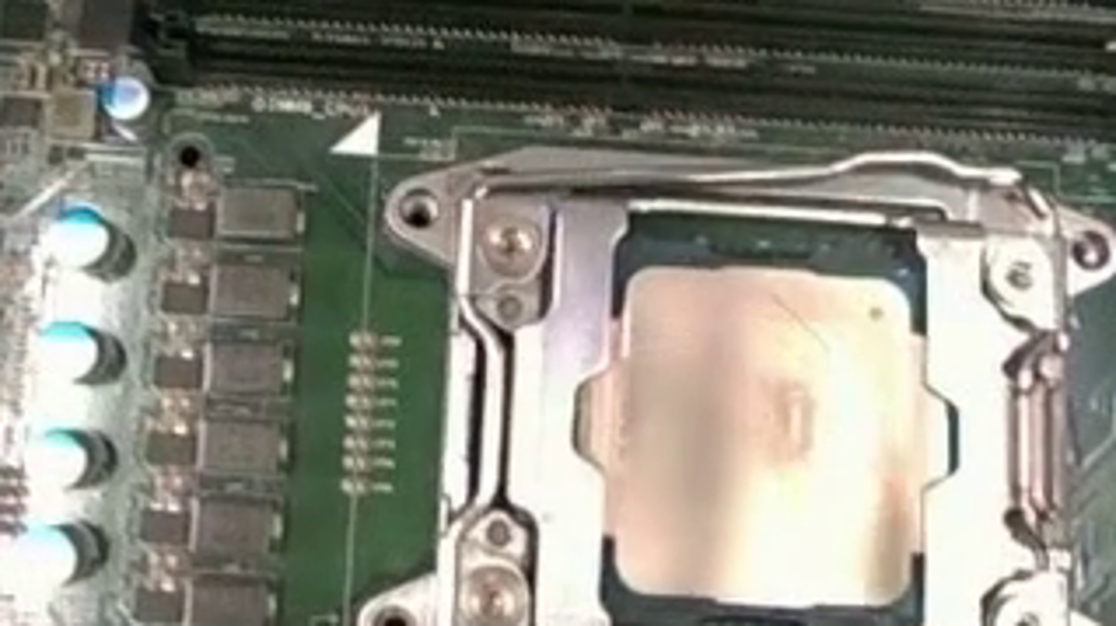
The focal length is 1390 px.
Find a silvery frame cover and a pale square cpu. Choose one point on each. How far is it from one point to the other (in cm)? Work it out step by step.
Silvery frame cover: at (509, 410), depth ≈ 18.3 cm
Pale square cpu: at (771, 410), depth ≈ 18.1 cm
Difference in the image plane ≈ 3.4 cm
Depth difference = 18.3 - 18.1 = 0.2 cm
Total distance = sqrt(difference in the image plane^2 + depth difference^2) = sqrt(3.4^2 + 0.2^2) = 3.4 cm
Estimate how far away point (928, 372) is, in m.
0.183
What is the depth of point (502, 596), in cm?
17.9
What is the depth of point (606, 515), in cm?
18.0
